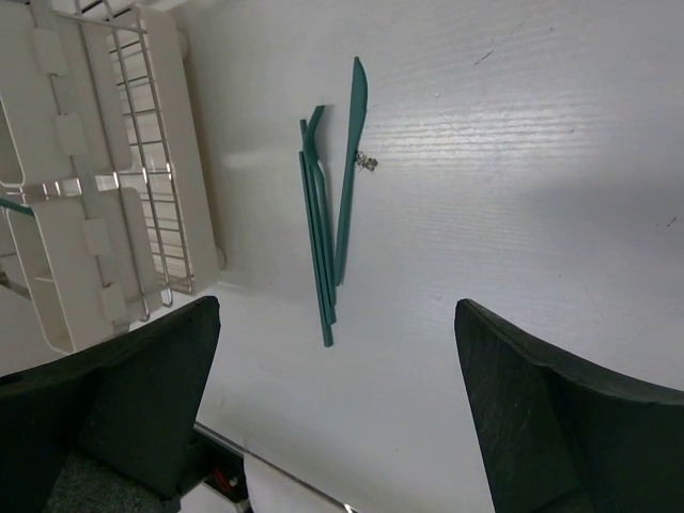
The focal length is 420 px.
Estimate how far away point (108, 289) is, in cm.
35.6
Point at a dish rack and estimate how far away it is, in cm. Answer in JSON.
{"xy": [103, 192], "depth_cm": 35.4}
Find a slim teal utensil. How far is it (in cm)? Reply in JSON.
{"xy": [359, 84], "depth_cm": 31.4}
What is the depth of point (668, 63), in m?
0.206
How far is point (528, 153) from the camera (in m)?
0.257
